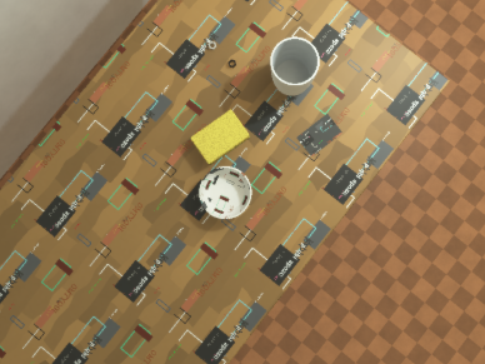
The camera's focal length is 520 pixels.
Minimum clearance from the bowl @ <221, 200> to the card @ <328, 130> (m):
0.14 meters
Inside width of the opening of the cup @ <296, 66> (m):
0.09 meters
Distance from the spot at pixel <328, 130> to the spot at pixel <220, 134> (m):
0.23 meters
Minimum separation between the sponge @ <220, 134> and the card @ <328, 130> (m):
0.10 meters
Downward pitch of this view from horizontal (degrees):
87 deg
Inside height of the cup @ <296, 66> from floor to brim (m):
0.14 meters
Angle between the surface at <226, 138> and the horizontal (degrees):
0 deg
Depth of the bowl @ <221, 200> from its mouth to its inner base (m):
0.03 meters
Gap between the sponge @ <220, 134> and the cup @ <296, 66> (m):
0.11 meters
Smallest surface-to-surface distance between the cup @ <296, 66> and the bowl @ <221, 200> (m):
0.19 meters
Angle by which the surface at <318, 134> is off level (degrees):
0 deg
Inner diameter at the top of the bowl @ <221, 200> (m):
0.10 meters
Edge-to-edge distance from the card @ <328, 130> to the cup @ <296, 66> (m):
0.07 meters
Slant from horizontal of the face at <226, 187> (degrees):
0 deg
